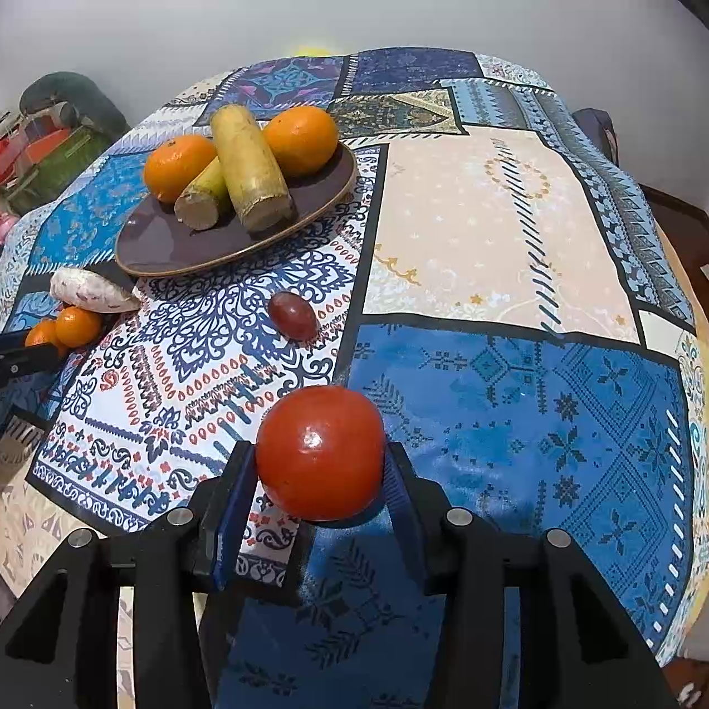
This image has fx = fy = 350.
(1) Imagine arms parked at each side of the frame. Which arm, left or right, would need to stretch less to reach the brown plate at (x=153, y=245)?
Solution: Left
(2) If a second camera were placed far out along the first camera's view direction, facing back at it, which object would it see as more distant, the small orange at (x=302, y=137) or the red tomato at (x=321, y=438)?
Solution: The red tomato
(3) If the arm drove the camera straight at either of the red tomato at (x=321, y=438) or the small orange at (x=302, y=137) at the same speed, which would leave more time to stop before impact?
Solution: The small orange
